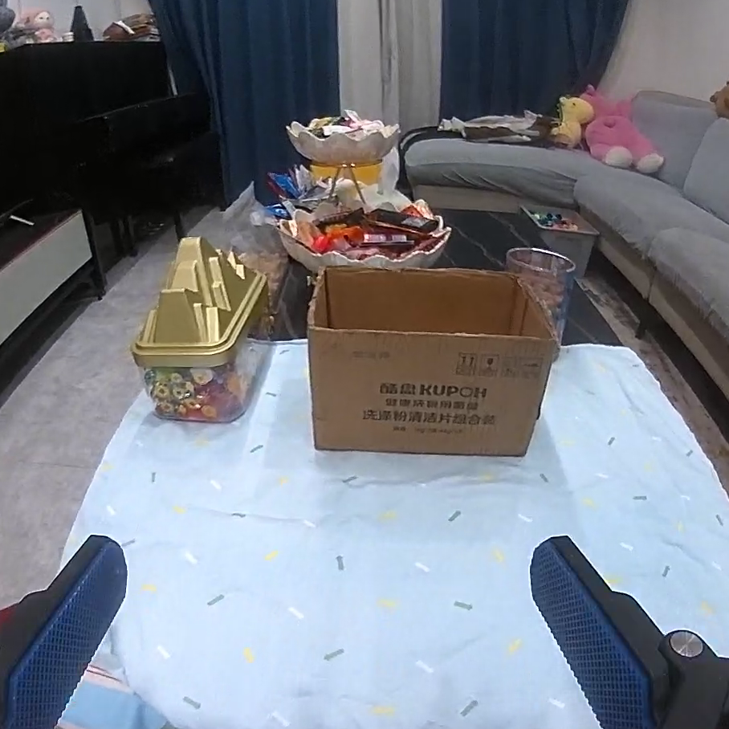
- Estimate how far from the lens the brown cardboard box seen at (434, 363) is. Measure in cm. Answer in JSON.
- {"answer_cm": 44.2}
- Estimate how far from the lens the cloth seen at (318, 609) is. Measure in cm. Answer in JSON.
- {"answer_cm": 38.0}
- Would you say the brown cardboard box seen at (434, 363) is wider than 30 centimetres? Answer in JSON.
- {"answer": false}
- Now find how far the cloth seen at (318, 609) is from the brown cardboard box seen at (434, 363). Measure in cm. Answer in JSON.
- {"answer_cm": 23.9}
